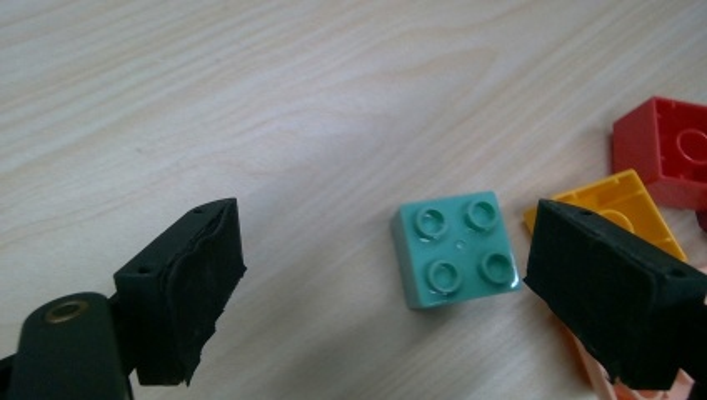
> Camera distance of pixel <247, 330>? A rough figure will do.
roughly 116 millimetres
> depth from camera for pixel <611, 232>
A rough figure will do.
roughly 75 millimetres
> So how far away from us is pixel <107, 64> in this picture? A rough figure will do.
roughly 143 millimetres
> What depth would a depth sensor at the camera report for pixel <549, 80>? A rough figure will do.
roughly 153 millimetres
> Pixel <552, 20> is how far from the camera? A rough figure will do.
roughly 163 millimetres
> Tell me the distance from the viewpoint to pixel <592, 154>. A rough figure will do.
roughly 144 millimetres
> How far is pixel <175, 64> from me, looking through this camera? A rough figure will do.
roughly 144 millimetres
